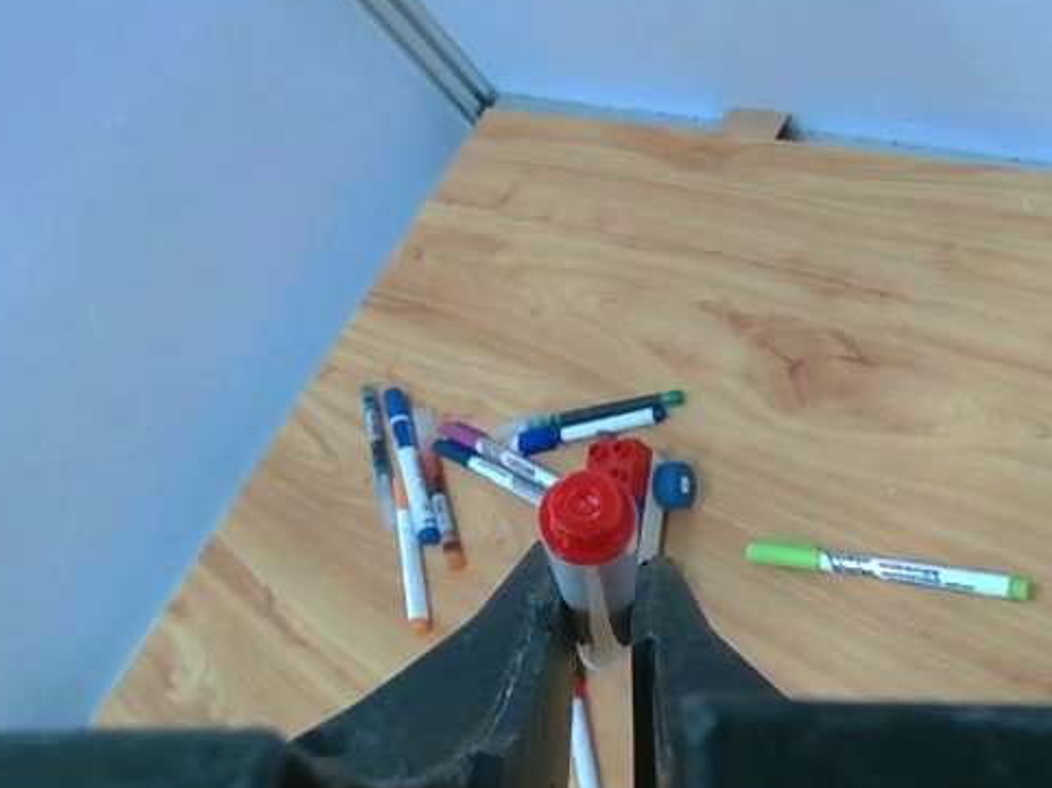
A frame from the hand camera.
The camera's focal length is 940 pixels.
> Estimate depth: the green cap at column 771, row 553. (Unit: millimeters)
490 mm.
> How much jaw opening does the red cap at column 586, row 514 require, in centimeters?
1.1 cm.
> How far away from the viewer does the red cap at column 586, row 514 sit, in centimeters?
10.8 cm.
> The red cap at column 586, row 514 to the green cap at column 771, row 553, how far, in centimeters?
39.2 cm.
